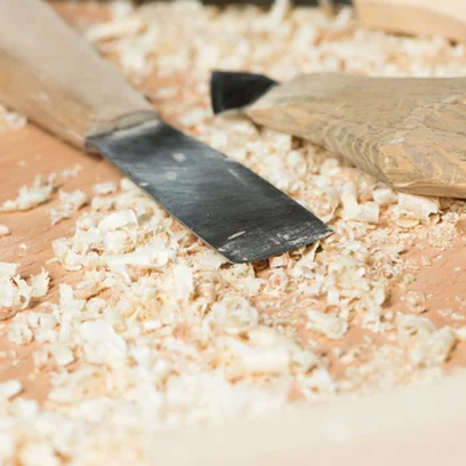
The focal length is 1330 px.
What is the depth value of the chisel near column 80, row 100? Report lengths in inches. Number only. 16.6
